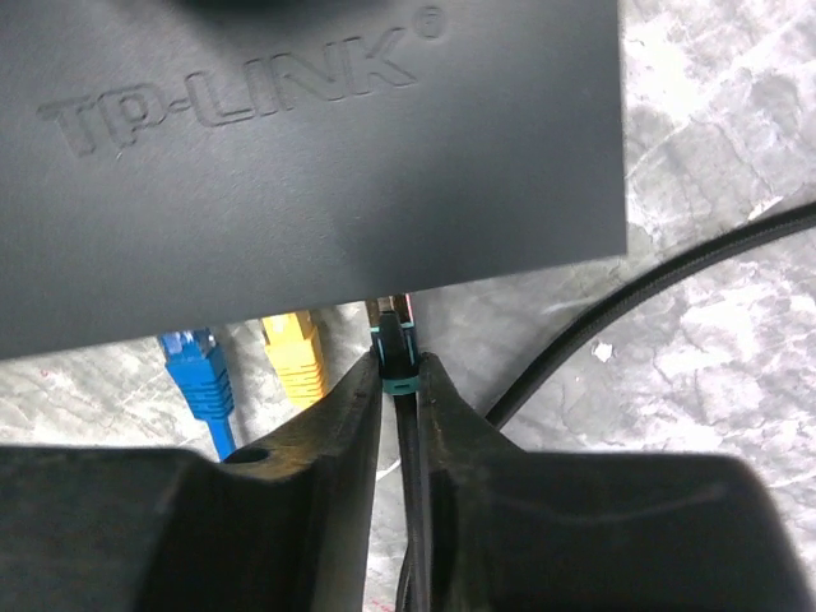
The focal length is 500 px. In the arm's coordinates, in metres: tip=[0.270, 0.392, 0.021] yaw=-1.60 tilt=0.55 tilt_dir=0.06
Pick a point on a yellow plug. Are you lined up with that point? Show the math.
Yellow plug: at (295, 358)
Going straight down, the gripper lands at: (399, 365)
Offset right in the image: about -0.027 m
Offset up in the image: about 0.007 m
Image right, in the arm's axes = (cos(yaw), sin(yaw)) = (cos(-1.60), sin(-1.60)) = (-0.029, -1.000)
Image up, in the arm's axes = (-sin(yaw), cos(yaw)) = (1.000, -0.029)
Move = offset right * image right + offset up * image up = -0.027 * (-0.029, -1.000) + 0.007 * (1.000, -0.029) = (0.008, 0.027) m
New position = tip + move = (0.270, 0.392) + (0.008, 0.027) = (0.278, 0.419) m
Distance to move = sqrt(0.008^2 + 0.027^2) = 0.028 m
Lined up (within 0.02 m)? 0.028 >= 0.02, so no
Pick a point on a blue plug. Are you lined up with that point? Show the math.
Blue plug: at (195, 361)
Going straight down, the gripper lands at: (399, 365)
Offset right in the image: about -0.056 m
Offset up in the image: about 0.005 m
Image right, in the arm's axes = (cos(yaw), sin(yaw)) = (cos(-1.60), sin(-1.60)) = (-0.029, -1.000)
Image up, in the arm's axes = (-sin(yaw), cos(yaw)) = (1.000, -0.029)
Move = offset right * image right + offset up * image up = -0.056 * (-0.029, -1.000) + 0.005 * (1.000, -0.029) = (0.007, 0.056) m
New position = tip + move = (0.270, 0.392) + (0.007, 0.056) = (0.277, 0.448) m
Distance to move = sqrt(0.007^2 + 0.056^2) = 0.056 m
Lined up (within 0.02 m)? 0.056 >= 0.02, so no
